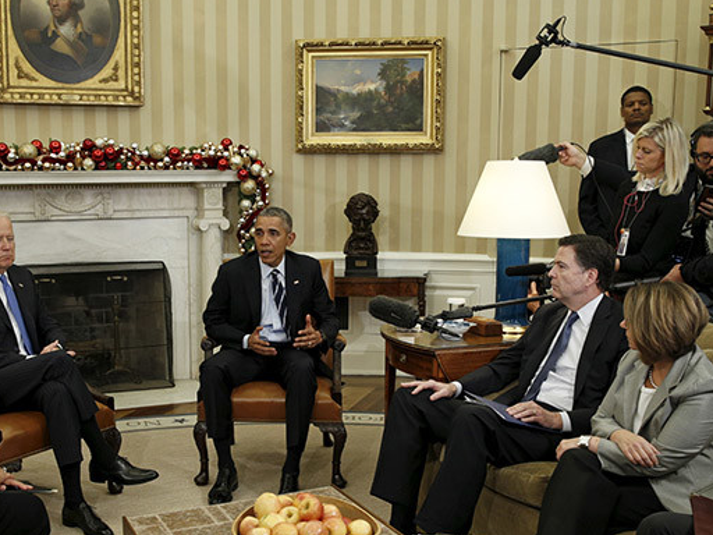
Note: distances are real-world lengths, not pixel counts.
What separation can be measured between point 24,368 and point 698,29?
16.4 ft

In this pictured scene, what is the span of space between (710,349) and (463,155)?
3655 millimetres

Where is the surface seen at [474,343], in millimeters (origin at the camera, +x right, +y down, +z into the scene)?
(564, 367, 4397)

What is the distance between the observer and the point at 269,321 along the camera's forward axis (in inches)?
189

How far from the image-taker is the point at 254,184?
6.52 m

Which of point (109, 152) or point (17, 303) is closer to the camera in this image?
point (17, 303)

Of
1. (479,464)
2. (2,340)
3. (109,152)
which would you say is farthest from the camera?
(109,152)

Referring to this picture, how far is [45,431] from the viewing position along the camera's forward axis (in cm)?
393

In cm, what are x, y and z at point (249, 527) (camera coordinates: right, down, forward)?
(-30, 73, 249)

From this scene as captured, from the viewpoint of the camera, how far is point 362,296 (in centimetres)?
671

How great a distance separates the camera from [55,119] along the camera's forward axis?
6.24 m

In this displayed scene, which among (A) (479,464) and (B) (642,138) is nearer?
(A) (479,464)

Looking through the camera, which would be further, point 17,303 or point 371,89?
point 371,89

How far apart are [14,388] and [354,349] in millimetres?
3331

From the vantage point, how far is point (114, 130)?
6407mm

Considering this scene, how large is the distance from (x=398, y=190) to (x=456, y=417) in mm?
3582

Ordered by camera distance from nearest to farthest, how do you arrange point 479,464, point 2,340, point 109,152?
point 479,464
point 2,340
point 109,152

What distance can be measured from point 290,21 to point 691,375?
15.1ft

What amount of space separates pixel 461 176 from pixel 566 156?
1.79 meters

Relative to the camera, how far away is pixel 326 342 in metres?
4.63

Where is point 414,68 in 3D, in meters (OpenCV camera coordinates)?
(0.42, -1.46, 6.74)

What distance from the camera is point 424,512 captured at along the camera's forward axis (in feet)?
11.0

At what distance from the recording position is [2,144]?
5.85m
